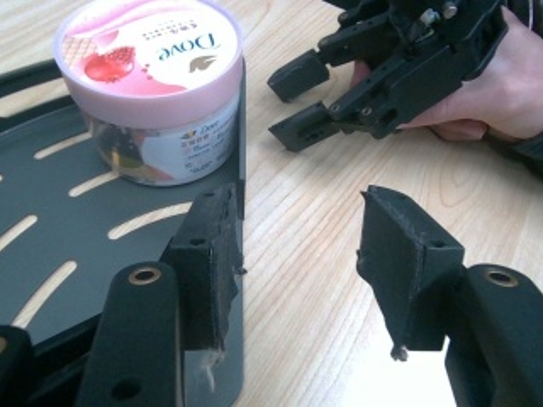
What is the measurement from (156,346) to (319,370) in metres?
0.140

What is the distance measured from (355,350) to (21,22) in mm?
364

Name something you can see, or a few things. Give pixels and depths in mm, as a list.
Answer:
- pink-lidded Dove tub (151, 83): 173 mm

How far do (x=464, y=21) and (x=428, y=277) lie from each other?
0.531ft

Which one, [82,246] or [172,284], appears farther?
[82,246]

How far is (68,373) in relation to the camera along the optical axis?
6.3 cm

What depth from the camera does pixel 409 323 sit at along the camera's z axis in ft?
0.259

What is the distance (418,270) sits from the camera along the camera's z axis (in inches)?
2.96

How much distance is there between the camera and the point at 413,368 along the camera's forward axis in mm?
181

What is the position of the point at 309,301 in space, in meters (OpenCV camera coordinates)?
(0.020, 0.052, 0.195)

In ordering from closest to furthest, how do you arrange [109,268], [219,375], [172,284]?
[172,284] → [219,375] → [109,268]

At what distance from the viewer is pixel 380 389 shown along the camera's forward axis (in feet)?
0.572

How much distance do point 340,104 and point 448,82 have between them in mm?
57

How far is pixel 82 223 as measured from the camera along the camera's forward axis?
207mm

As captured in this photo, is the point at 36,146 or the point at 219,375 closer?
the point at 219,375

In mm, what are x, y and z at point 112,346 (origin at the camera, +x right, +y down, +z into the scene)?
(-24, 22, 55)

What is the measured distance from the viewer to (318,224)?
222 mm

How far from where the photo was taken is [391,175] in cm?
24.9
